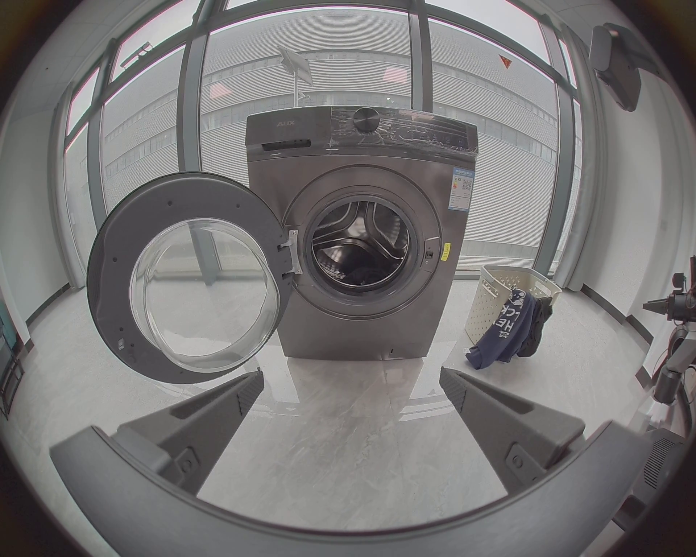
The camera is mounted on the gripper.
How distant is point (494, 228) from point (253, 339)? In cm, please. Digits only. 175.2
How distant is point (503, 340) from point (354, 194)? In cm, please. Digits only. 74.8
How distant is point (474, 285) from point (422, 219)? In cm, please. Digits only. 116.1
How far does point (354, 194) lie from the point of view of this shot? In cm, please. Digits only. 43.8
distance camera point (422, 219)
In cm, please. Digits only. 47.0
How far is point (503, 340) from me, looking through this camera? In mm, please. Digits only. 578
